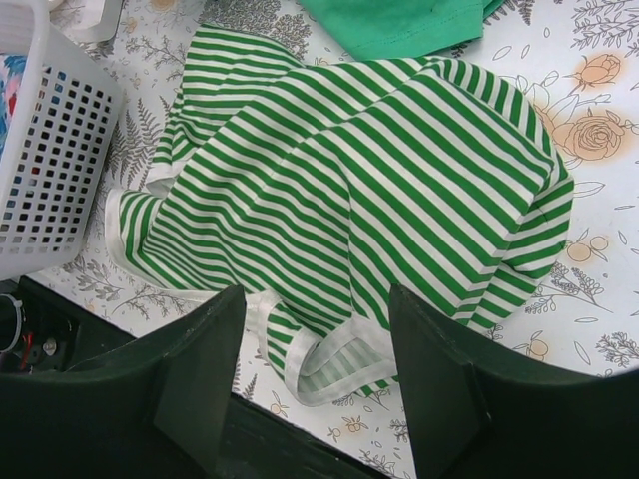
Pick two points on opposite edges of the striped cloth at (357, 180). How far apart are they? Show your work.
Actual size ≈ 20.8 cm
Endpoints: (263, 356), (423, 58)
Size in the image = √((423 − 263)² + (356 − 58)²) = 338 px
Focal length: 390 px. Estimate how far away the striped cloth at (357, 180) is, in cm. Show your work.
Distance from the camera = focal length × actual size ÷ size in the image = 390 × 20.8 ÷ 338 = 24.0 cm
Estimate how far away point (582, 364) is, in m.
0.219
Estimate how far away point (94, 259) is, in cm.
40.7
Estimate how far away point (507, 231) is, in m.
0.180
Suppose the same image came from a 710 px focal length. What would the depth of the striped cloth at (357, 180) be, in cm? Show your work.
Distance from the camera = focal length × actual size ÷ size in the image = 710 × 20.8 ÷ 338 = 43.7 cm
